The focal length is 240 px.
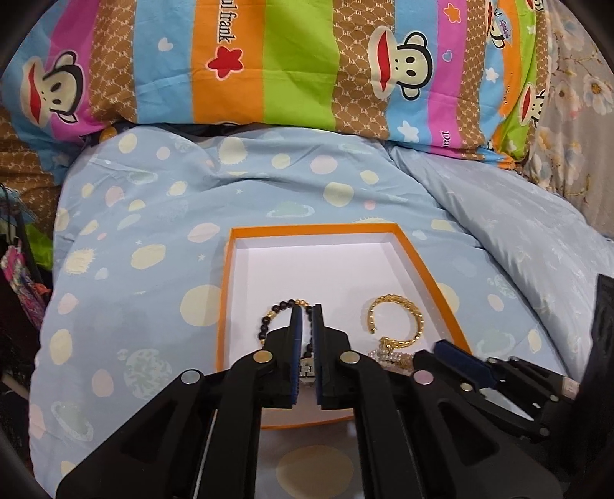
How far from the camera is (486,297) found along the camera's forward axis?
24.0cm

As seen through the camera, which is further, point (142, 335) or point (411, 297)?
point (411, 297)

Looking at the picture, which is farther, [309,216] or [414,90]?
[414,90]

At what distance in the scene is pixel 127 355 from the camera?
6.16 inches

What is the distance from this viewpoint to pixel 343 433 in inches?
5.28

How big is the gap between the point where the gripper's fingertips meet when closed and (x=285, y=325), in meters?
0.085

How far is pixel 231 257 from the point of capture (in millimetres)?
241

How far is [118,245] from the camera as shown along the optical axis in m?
0.260

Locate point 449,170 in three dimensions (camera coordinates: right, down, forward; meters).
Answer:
(0.346, -0.193, 0.479)

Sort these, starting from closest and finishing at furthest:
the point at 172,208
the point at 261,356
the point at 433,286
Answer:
1. the point at 261,356
2. the point at 433,286
3. the point at 172,208

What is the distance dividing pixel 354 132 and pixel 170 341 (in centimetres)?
49.2

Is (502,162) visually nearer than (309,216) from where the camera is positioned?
No

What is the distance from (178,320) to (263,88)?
1.325 ft

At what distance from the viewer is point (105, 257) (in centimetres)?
24.0

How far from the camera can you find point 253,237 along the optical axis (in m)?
0.269

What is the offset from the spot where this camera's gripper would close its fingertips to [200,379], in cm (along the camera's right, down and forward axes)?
(-3.5, 0.8, -6.7)

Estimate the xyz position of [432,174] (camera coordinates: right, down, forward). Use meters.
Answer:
(0.265, -0.159, 0.434)

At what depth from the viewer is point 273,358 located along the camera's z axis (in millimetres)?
77

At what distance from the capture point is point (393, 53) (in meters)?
0.368

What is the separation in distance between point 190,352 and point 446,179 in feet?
1.713

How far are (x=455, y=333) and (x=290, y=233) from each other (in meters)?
0.207

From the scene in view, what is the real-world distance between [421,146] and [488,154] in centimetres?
32.6

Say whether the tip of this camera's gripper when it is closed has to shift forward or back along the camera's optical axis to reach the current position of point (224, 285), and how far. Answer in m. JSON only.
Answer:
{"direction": "forward", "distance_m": 0.071}

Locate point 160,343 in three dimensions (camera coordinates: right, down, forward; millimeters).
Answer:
(-133, 86, 174)

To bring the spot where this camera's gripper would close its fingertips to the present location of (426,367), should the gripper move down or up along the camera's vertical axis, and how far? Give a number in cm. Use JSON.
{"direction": "down", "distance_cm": 4.0}

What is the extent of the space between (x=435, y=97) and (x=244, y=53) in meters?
0.486

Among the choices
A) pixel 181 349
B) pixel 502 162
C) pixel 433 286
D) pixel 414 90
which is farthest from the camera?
pixel 502 162
